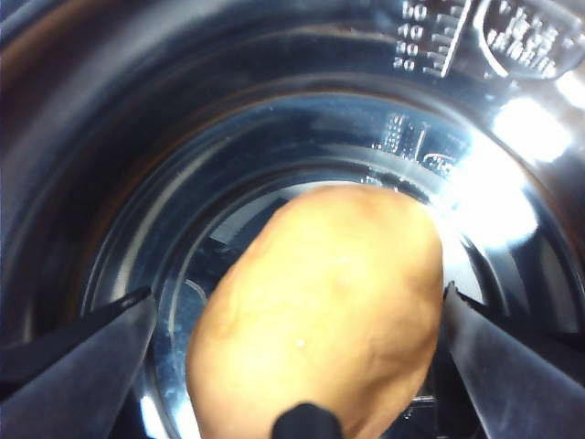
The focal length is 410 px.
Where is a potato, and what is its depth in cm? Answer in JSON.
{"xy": [320, 311], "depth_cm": 9.1}
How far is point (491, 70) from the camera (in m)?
0.112
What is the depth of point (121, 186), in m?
0.141
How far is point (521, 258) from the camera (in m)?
0.136
